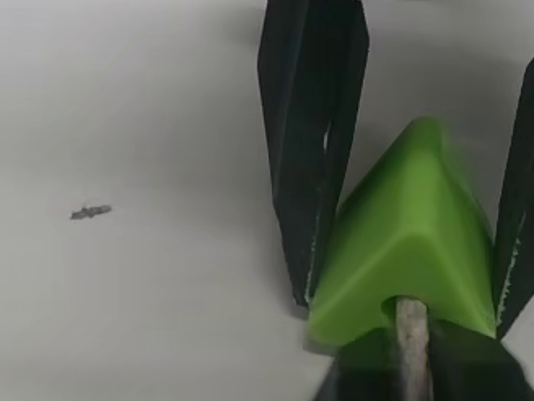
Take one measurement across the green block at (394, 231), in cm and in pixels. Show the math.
True span ≈ 2.8 cm
Endpoints: (333, 235), (488, 226)
Span in the image = √((488 - 333)² + (235 - 226)²) = 155 px
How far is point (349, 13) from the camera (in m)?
0.105
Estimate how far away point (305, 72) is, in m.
0.100
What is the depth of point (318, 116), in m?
0.100
